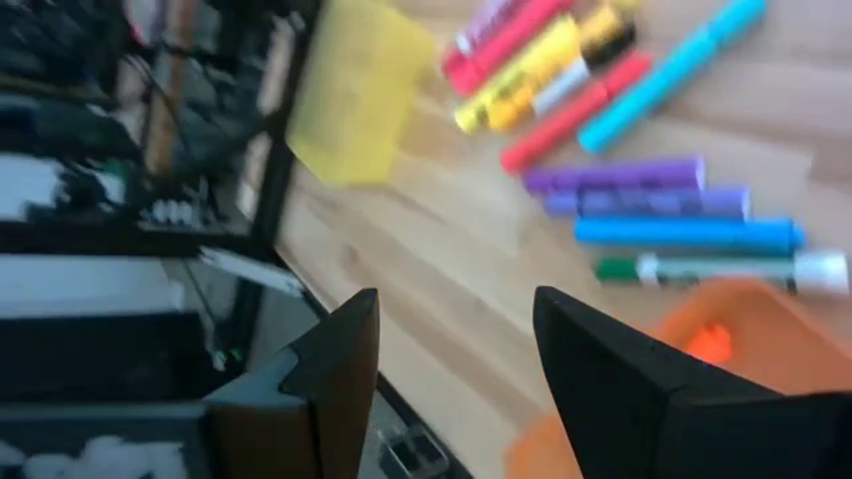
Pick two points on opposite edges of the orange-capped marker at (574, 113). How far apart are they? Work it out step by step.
Real size ≈ 12.3 cm
Opposite edges: (504, 169), (648, 55)
Apparent size = sqrt((648 - 504)^2 + (169 - 55)^2) = 184 px
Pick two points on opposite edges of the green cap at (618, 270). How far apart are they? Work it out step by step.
Real size ≈ 2.4 cm
Opposite edges: (595, 270), (635, 270)
Apparent size = 635 - 595 = 40 px
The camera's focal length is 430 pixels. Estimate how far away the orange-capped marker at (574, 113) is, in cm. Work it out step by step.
Depth = focal length * real size / apparent size = 430 * 12.3 / 184 = 28.7 cm
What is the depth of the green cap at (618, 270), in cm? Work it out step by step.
Depth = focal length * real size / apparent size = 430 * 2.4 / 40 = 25.8 cm
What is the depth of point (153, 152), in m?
1.46
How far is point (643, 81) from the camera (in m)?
0.27
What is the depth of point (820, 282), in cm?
20.5
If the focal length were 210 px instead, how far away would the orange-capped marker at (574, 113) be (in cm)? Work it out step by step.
Depth = focal length * real size / apparent size = 210 * 12.3 / 184 = 14.0 cm
